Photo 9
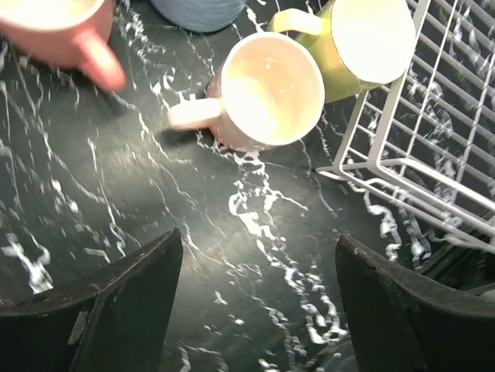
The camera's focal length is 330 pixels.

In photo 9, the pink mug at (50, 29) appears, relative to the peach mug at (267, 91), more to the left.
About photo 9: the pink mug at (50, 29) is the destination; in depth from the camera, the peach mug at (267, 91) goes closer
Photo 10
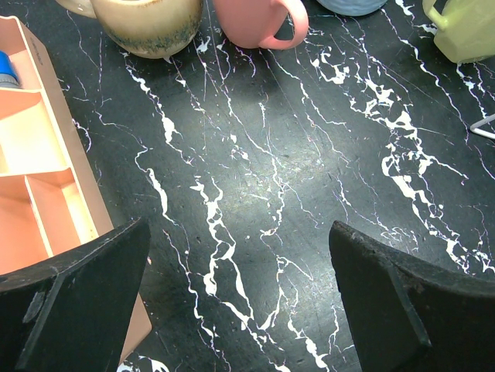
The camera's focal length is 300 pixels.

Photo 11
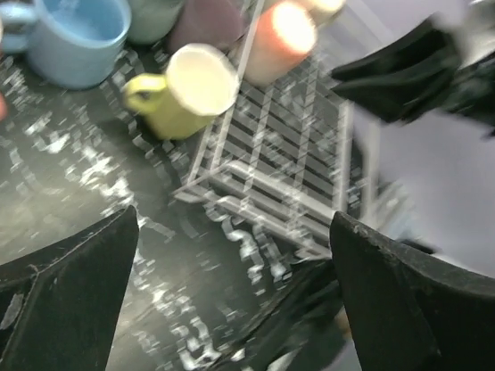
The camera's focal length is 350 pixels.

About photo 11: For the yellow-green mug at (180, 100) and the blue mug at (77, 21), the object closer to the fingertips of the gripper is the yellow-green mug.
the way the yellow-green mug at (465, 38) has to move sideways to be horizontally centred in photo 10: left.
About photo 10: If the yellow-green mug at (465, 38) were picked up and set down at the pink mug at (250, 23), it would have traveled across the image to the left.
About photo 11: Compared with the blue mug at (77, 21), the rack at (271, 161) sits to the right in the photo.
